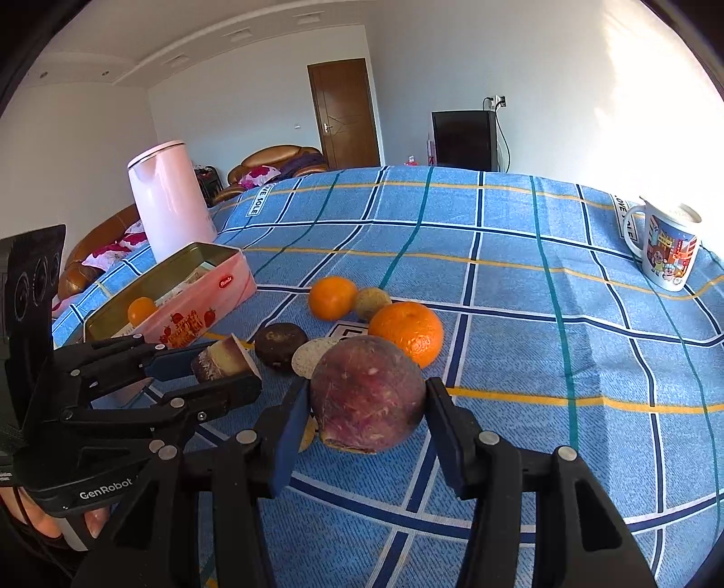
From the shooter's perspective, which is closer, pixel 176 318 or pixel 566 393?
pixel 566 393

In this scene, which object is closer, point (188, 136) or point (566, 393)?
point (566, 393)

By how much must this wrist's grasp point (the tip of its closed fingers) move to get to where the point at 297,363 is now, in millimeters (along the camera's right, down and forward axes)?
(-40, -7, 23)

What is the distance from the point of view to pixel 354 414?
0.307 ft

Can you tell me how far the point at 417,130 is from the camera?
246.5 centimetres

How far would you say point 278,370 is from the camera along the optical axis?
183mm

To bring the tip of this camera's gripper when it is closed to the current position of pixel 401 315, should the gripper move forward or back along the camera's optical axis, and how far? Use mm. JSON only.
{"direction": "forward", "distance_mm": 35}

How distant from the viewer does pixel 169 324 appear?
20.2cm

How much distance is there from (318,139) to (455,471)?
4.484 meters

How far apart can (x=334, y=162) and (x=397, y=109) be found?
145.1cm

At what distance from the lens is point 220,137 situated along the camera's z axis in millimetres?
3158

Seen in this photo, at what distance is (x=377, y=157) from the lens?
400.4 centimetres

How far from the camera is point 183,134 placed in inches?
115.05

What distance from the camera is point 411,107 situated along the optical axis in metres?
2.386

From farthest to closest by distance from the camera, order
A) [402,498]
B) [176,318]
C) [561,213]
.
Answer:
[561,213] > [176,318] > [402,498]

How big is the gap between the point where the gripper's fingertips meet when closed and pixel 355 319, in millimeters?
96

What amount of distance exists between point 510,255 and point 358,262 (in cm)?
16.3

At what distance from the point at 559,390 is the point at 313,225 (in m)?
0.370

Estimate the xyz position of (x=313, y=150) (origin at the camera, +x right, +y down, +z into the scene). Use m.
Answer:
(-0.717, -2.228, 3.349)

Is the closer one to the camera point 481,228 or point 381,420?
point 381,420

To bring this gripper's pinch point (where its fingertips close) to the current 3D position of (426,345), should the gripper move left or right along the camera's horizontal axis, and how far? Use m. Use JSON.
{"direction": "right", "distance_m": 0.033}

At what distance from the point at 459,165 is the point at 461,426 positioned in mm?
1946

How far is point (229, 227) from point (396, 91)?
3.357 m

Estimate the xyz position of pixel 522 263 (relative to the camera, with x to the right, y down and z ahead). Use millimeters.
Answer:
(160, -49, 248)

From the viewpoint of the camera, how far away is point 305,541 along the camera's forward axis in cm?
9.5

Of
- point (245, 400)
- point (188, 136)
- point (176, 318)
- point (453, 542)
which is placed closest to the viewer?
point (453, 542)

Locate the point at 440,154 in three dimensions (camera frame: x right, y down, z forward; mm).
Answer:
(570, -1200, 1835)
